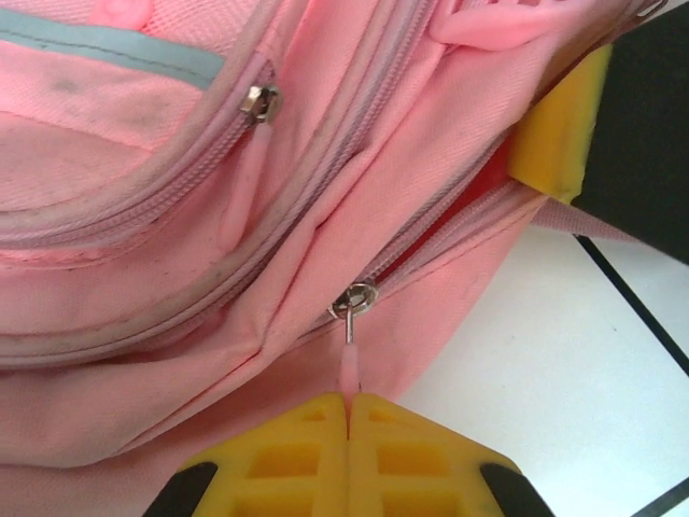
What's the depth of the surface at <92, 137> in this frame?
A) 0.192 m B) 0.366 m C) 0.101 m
C

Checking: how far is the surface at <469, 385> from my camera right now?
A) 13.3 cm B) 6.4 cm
A

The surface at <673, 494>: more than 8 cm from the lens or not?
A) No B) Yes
B

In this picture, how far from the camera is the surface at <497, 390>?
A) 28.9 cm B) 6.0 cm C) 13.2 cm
C

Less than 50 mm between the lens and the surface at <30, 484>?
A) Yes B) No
B

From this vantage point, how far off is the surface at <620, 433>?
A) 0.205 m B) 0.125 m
B

